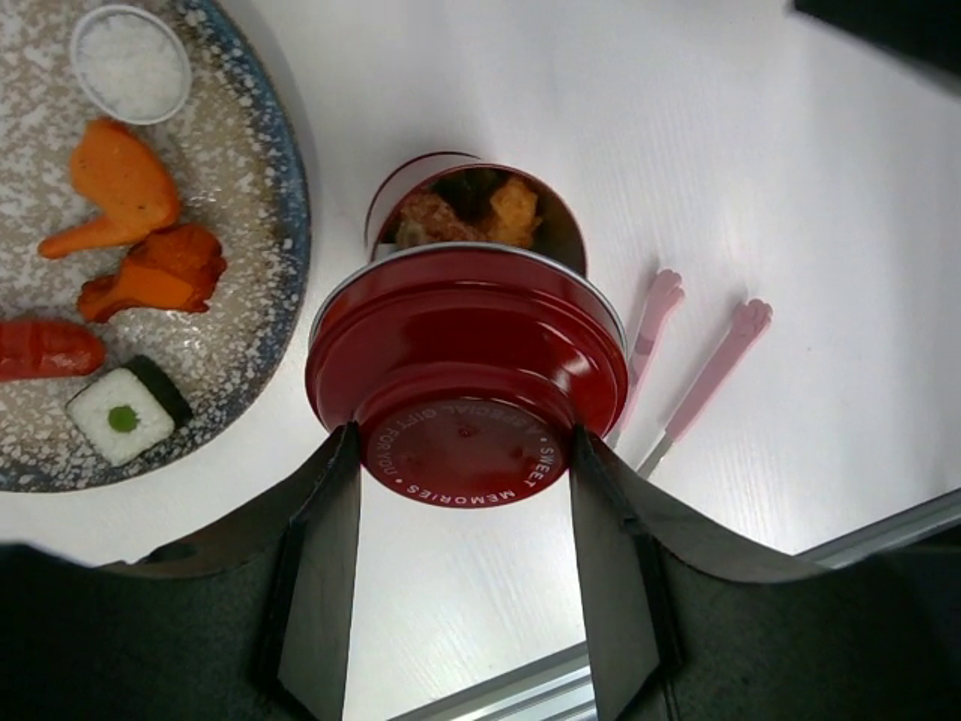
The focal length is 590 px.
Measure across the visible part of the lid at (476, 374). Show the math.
Real size ≈ 6.7 cm
Opposite edges: (372, 266), (566, 467)
Size in the image = √((566 − 372)² + (467 − 266)²) = 279 px
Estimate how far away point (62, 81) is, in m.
0.247
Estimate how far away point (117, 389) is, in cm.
27.6
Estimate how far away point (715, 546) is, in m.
0.079
